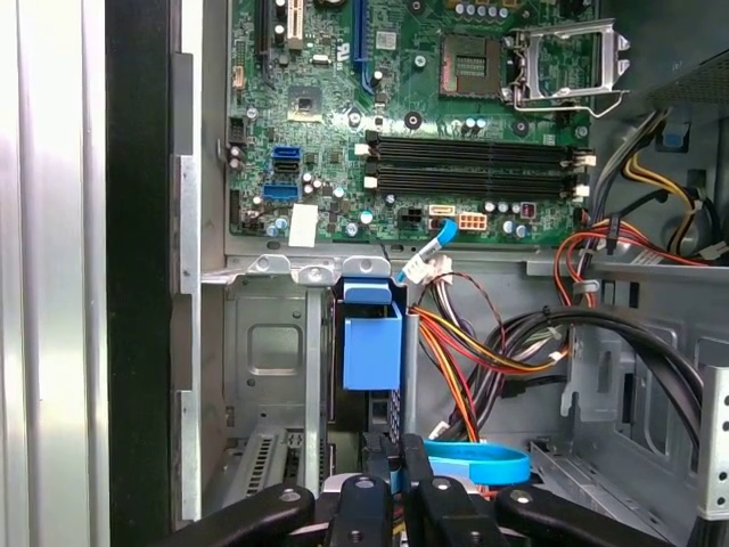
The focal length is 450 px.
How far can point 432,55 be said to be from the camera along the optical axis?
0.296 metres

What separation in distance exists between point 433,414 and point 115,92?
10.80 inches

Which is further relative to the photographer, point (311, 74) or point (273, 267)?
point (311, 74)

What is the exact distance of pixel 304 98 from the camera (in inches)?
11.37

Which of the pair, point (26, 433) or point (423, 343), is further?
point (423, 343)

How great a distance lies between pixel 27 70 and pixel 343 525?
152 millimetres

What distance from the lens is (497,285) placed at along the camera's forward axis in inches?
12.62

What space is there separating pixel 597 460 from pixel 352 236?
0.221m

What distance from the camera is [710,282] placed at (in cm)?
21.1

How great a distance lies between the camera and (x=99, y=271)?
0.137 metres

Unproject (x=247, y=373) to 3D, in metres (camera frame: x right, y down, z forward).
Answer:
(-0.081, 0.065, 0.311)

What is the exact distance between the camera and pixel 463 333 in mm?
249

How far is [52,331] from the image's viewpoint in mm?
136

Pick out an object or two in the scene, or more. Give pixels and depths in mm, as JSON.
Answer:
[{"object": "disk", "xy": [373, 348], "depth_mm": 162}]

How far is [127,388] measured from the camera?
14.0 cm

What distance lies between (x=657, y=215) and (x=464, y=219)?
0.505ft

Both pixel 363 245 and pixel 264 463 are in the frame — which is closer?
pixel 264 463

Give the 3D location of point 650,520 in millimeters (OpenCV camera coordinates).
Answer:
(156, 131, 243)
